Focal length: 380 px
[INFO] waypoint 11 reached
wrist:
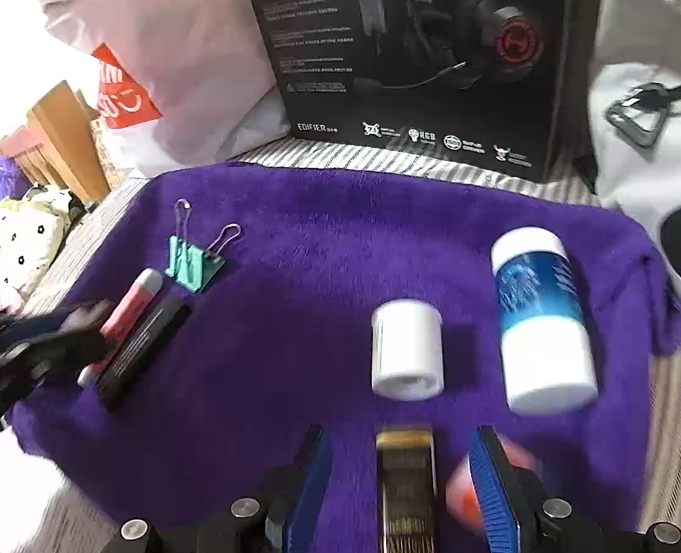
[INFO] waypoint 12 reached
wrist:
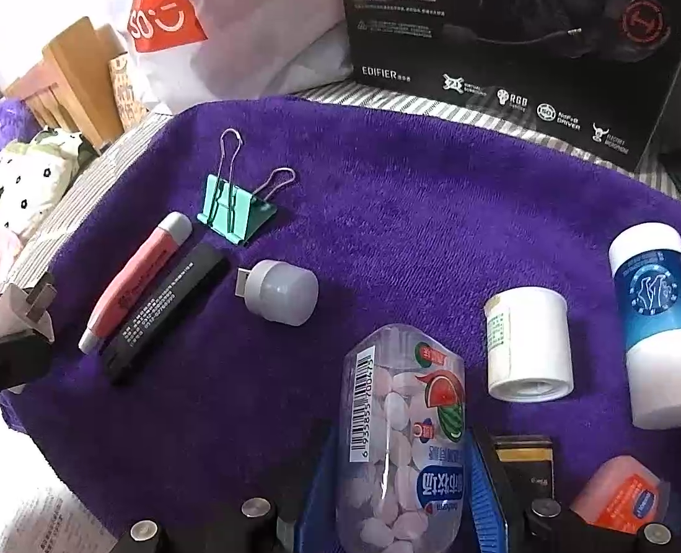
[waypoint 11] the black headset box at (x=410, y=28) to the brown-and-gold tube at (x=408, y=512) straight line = 249 mm
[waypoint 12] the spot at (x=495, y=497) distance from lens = 69 mm
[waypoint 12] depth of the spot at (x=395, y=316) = 147 mm
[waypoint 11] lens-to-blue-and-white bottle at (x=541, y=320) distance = 125 mm
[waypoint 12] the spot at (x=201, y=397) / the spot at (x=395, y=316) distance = 86 mm
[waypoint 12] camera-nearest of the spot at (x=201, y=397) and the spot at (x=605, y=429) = the spot at (x=605, y=429)
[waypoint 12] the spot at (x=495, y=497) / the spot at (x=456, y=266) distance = 102 mm
